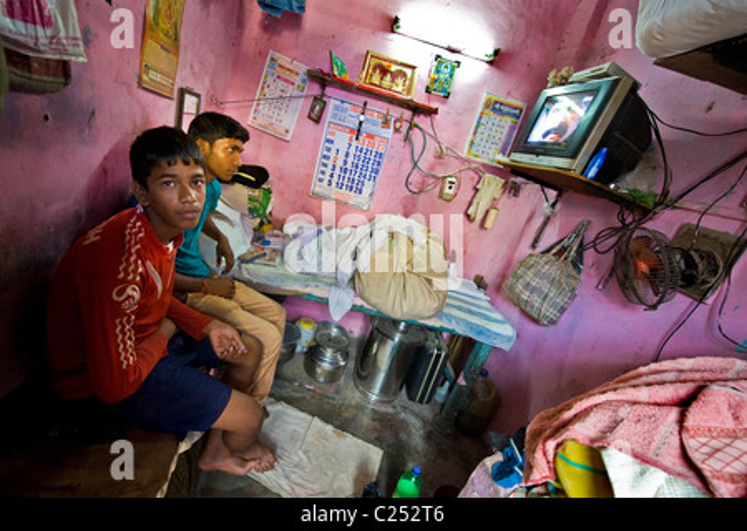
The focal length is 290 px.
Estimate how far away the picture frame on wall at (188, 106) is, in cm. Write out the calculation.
Edges: (190, 87), (185, 131)
Physical size ≈ 30.9 cm
Size in the image = sqrt((190 - 185)^2 + (131 - 87)^2) = 44 px
Distance from the camera = focal length * physical size / size in the image = 290 * 30.9 / 44 = 203.7 cm
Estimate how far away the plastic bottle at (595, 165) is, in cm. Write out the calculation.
Edges: (606, 147), (587, 178)
Physical size ≈ 19.8 cm
Size in the image = sqrt((606 - 587)^2 + (178 - 147)^2) = 36 px
Distance from the camera = focal length * physical size / size in the image = 290 * 19.8 / 36 = 159.5 cm
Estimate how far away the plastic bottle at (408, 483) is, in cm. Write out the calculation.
Edges: (414, 466), (414, 497)
Physical size ≈ 17.1 cm
Size in the image = 497 - 466 = 31 px
Distance from the camera = focal length * physical size / size in the image = 290 * 17.1 / 31 = 160.0 cm
